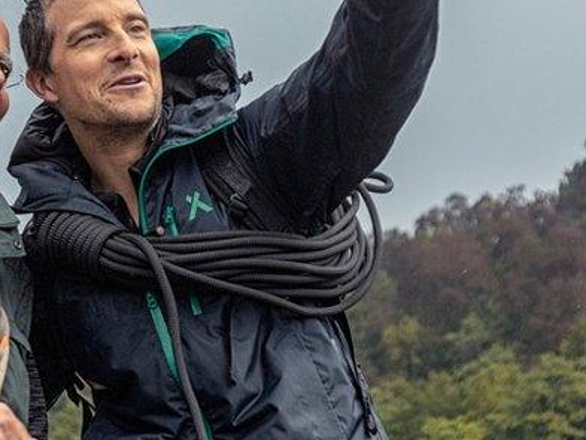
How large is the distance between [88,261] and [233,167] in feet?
1.48

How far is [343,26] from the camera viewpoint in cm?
368

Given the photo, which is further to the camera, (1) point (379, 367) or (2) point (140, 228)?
(1) point (379, 367)

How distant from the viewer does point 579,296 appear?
76.7 meters

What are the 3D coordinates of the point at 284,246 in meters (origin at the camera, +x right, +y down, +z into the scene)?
(-0.02, 0.06, 3.81)

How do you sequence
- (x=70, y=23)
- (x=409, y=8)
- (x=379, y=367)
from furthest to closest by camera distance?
(x=379, y=367) → (x=70, y=23) → (x=409, y=8)

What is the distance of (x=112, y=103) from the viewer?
4.01 m

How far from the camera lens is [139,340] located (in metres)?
3.76

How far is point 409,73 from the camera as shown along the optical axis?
3682mm

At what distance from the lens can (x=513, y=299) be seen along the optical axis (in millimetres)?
78493

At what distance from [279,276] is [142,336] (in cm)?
35

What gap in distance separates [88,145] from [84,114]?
0.37ft

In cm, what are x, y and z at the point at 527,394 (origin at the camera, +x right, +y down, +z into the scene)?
(749, 559, 5238)

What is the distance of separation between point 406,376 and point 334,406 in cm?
7368

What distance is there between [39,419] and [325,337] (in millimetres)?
721

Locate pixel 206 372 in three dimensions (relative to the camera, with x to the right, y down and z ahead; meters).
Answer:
(-0.20, 0.35, 3.70)

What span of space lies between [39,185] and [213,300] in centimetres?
55

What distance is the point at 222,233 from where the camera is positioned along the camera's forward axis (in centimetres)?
379

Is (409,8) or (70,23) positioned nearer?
(409,8)

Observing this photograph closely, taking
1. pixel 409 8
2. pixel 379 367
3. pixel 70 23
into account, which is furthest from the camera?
pixel 379 367

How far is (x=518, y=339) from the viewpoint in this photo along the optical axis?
7690 centimetres

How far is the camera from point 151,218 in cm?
391
